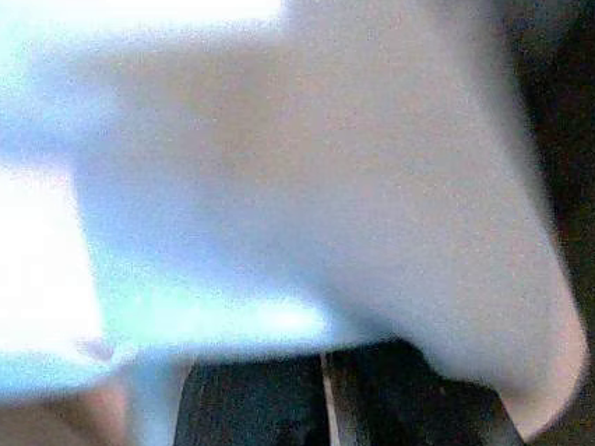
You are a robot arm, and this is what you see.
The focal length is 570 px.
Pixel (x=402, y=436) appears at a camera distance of 6 cm.
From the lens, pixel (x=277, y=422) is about 6 cm away.
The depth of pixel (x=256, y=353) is 6 cm.
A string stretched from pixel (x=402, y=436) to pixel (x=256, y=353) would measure 2 cm.
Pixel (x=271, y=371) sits 6 cm from the camera.
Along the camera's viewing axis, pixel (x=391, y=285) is 6 cm out.
